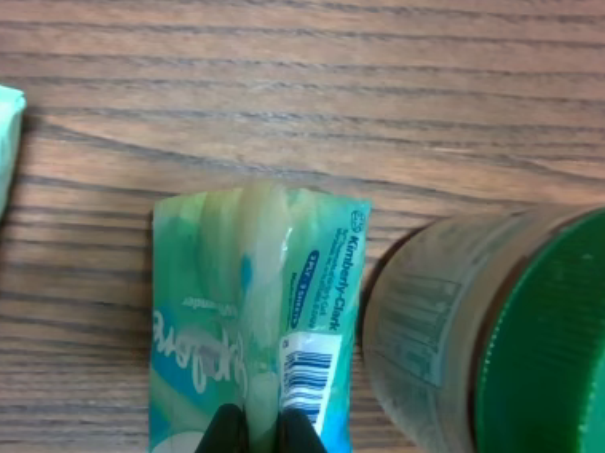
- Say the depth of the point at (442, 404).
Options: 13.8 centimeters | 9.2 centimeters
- 9.2 centimeters
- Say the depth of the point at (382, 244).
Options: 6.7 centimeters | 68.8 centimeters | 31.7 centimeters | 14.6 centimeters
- 14.6 centimeters
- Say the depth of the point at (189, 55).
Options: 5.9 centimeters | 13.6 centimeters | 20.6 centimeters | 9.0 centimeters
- 13.6 centimeters
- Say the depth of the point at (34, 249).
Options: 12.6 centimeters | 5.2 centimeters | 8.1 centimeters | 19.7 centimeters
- 12.6 centimeters
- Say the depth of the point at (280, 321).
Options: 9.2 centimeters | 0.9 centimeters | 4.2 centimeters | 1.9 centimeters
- 9.2 centimeters
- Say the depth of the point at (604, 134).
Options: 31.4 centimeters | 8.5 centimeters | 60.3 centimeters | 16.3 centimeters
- 16.3 centimeters
